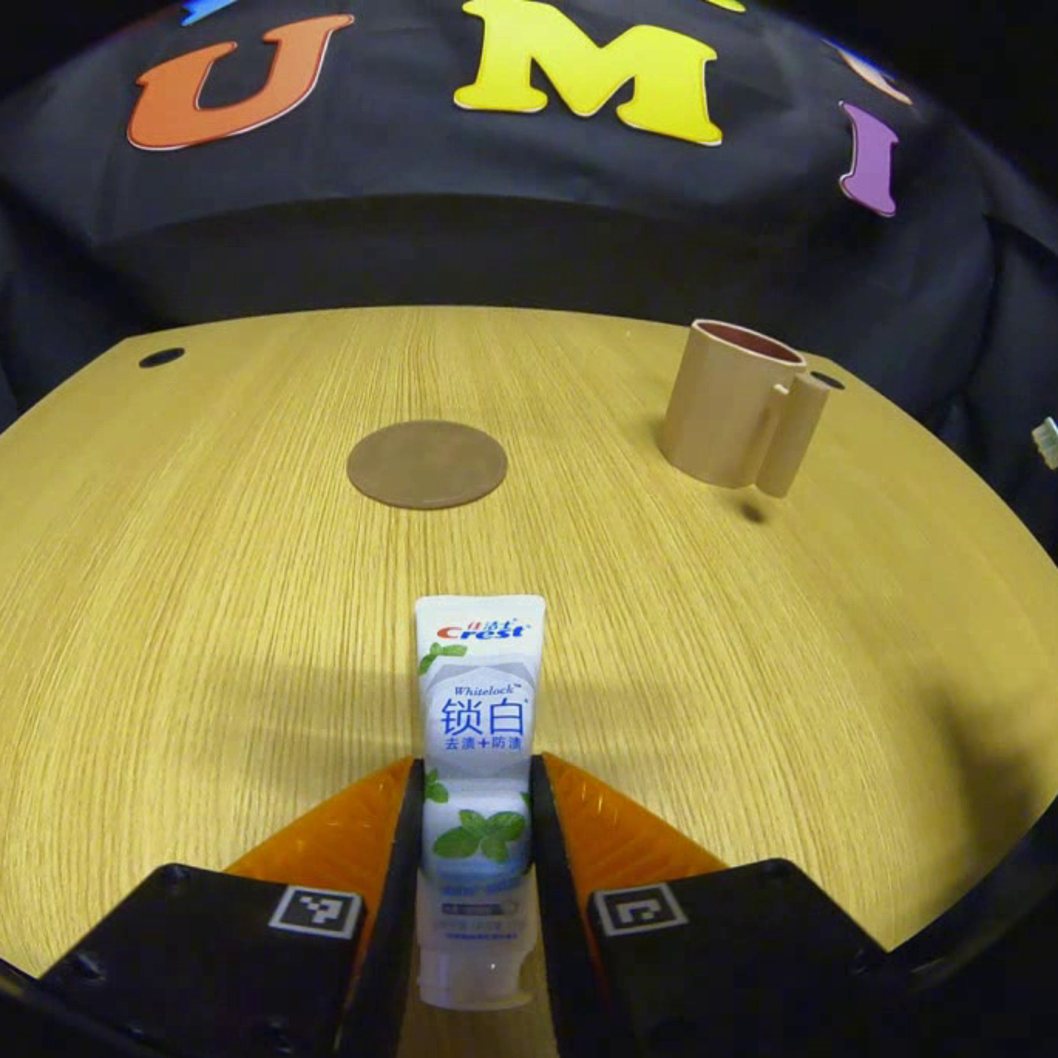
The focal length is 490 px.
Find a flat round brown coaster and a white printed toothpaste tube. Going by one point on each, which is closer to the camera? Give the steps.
Flat round brown coaster: pixel (425, 464), depth ≈ 28.4 cm
White printed toothpaste tube: pixel (478, 726), depth ≈ 12.9 cm
Depths: 12.9 < 28.4
Closer: white printed toothpaste tube
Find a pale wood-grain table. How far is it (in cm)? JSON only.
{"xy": [116, 618], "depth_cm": 19.0}
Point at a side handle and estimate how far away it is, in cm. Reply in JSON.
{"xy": [793, 437], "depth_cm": 22.0}
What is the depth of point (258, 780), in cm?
14.8
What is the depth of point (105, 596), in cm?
19.7
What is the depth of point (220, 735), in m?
0.16
